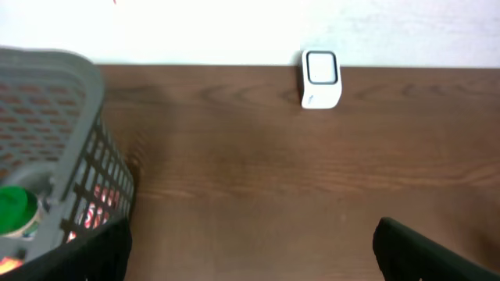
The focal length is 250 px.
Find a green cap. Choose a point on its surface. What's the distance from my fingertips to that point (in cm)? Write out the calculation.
Where the fingertips would meet: at (249, 230), depth ≈ 9.5 cm
Green cap: at (18, 199), depth ≈ 35.7 cm
Ahead = object depth - fingertip depth = 35.7 - 9.5 = 26.2 cm
Right of the fingertips ≈ -33.1 cm
Down from the fingertips ≈ 5.0 cm
Straight-line distance = sqrt(ahead^2 + right^2 + down^2) = sqrt(26.2^2 + (-33.1)^2 + 5.0^2) = 42.5 cm
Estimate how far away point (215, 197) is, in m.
0.495
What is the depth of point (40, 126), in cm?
37.8
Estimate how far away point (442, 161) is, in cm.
57.1
